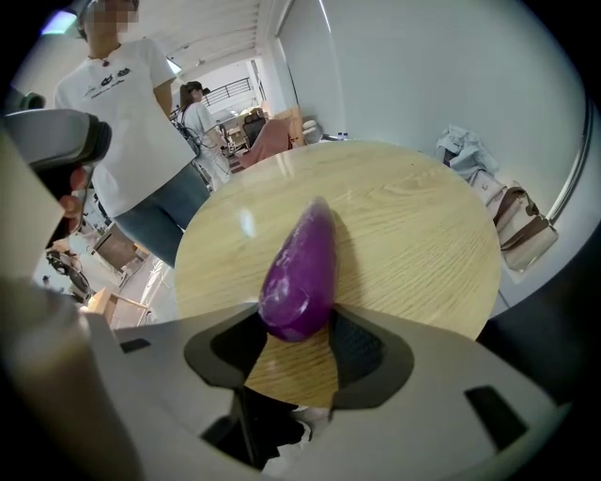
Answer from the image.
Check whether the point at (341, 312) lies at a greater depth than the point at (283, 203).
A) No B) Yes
A) No
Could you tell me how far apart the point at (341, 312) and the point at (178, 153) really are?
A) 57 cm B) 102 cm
A) 57 cm
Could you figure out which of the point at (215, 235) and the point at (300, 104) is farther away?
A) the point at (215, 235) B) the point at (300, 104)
B) the point at (300, 104)
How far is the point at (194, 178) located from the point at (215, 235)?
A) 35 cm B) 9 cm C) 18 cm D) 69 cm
A) 35 cm
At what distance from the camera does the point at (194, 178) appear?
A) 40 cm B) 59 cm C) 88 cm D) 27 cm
A) 40 cm
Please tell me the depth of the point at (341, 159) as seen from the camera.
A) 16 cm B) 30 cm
B) 30 cm
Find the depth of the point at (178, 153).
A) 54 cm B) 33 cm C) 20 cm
B) 33 cm
